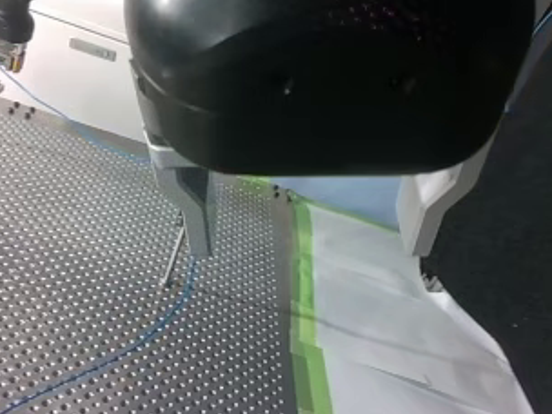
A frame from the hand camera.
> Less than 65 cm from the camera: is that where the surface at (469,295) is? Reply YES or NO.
NO
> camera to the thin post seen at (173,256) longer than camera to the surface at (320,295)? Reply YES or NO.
NO
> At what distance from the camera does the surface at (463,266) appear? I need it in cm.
107.8 cm
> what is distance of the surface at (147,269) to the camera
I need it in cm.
81.0 cm
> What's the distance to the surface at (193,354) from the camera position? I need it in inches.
27.8 in
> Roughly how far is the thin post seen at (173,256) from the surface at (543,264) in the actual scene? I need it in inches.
24.4 in
